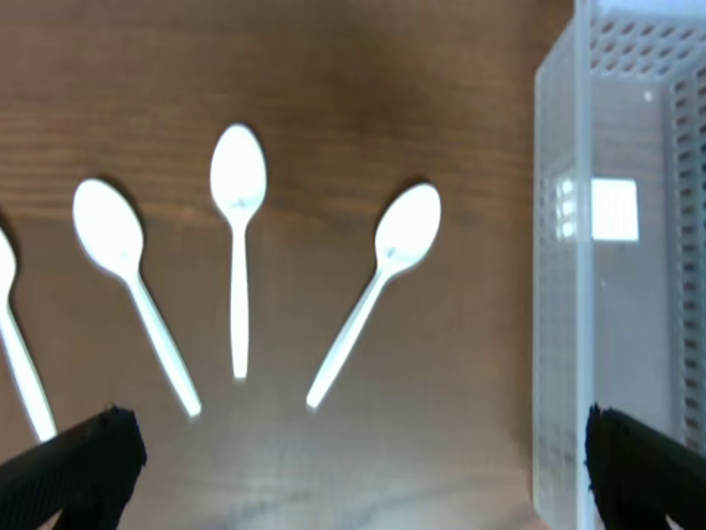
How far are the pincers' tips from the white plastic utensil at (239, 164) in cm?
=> 26cm
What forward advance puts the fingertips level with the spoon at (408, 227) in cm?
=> 24cm
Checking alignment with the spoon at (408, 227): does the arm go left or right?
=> right
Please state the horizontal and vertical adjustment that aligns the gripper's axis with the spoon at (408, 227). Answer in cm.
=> right by 3cm, down by 5cm
